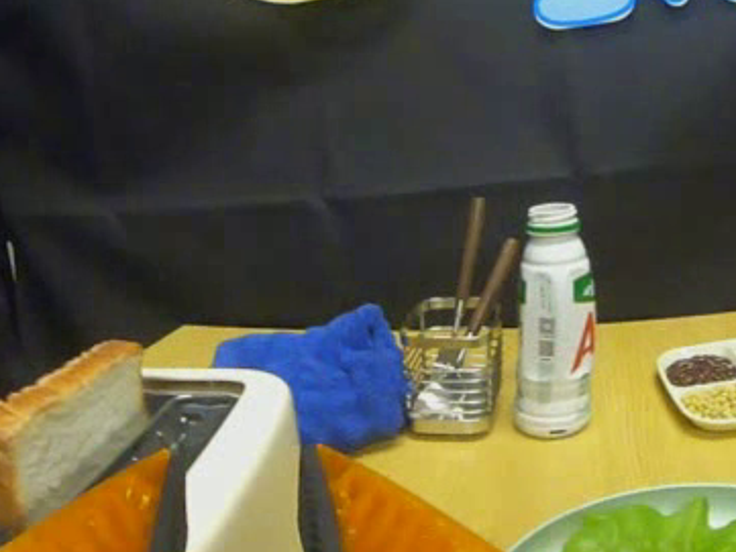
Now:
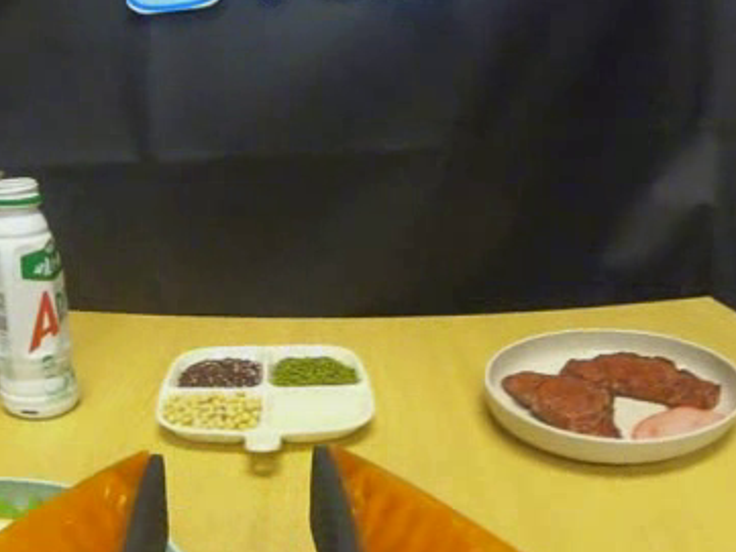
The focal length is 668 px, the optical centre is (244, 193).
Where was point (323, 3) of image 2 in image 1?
[724, 12]
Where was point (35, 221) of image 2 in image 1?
[576, 245]
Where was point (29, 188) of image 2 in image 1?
[569, 215]
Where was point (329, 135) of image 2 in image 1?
out of view
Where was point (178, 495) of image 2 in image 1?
out of view
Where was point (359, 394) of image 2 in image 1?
out of view
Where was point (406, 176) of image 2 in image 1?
out of view
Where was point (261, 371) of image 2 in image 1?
out of view
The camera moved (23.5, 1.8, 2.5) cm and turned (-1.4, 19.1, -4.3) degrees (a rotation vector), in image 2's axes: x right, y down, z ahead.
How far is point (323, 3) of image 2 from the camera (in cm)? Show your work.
Same point in image 1: (724, 12)
Lens distortion: too large to triangulate
Estimated depth ≈ 65.5 cm
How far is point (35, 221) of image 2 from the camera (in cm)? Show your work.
Same point in image 1: (576, 245)
Lens distortion: too large to triangulate
Estimated depth ≈ 47.4 cm
